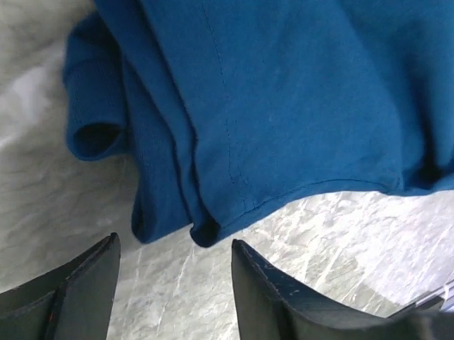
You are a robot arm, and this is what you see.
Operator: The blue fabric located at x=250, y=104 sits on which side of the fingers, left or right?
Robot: right
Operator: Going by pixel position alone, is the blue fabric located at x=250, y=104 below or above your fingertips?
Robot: above
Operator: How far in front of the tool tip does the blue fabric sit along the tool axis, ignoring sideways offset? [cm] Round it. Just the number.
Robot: 3
